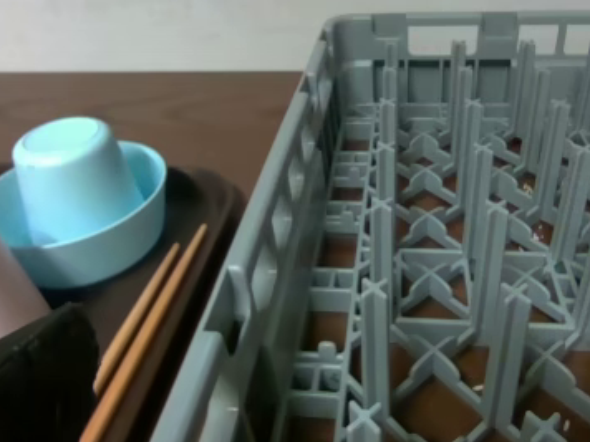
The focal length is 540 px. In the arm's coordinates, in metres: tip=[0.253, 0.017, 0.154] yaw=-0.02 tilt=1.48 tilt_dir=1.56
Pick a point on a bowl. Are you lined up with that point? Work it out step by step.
Bowl: pixel (101, 254)
Going straight down, the gripper lands: below the image
Error right in the image ≈ -0.162 m
Error up in the image ≈ 0.190 m
Image right, in the arm's axes = (cos(yaw), sin(yaw)) = (cos(-0.02), sin(-0.02)) = (1.000, -0.020)
Image up, in the arm's axes = (-sin(yaw), cos(yaw)) = (0.020, 1.000)
Move = error right * image right + error up * image up = -0.162 * (1.000, -0.020) + 0.190 * (0.020, 1.000) = (-0.158, 0.193) m
New position = tip + move = (0.253, 0.017) + (-0.158, 0.193) = (0.095, 0.210) m
Length of the move = sqrt((-0.158)^2 + 0.193^2) = 0.249 m
Lined up (within 0.02 m)? 0.249 >= 0.02, so no
